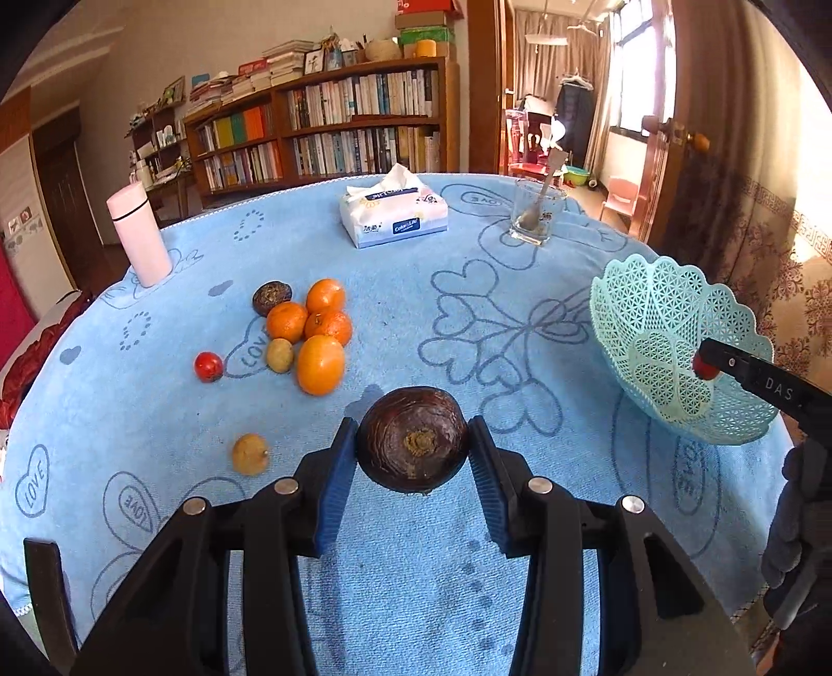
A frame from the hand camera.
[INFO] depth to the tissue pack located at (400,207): 36.9 cm
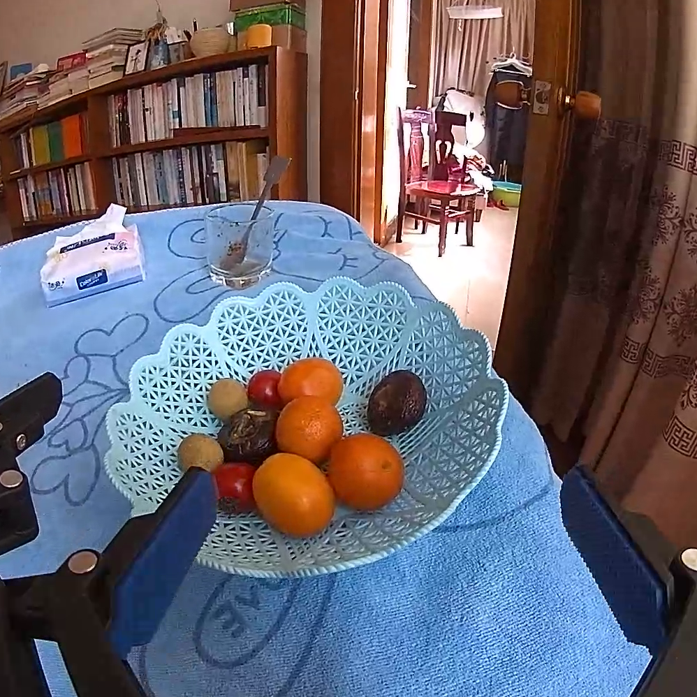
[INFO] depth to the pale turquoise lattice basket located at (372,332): 29.4 cm
